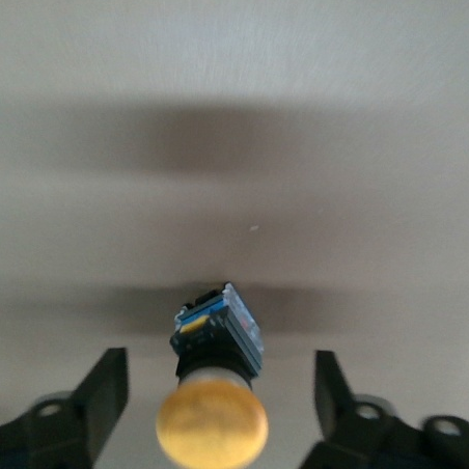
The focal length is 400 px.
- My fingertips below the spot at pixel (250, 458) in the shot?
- No.
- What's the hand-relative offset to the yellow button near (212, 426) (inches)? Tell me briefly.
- 0.1 inches left, 0.2 inches down and 1.2 inches back in the hand's frame.
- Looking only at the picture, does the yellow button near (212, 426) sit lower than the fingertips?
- Yes.
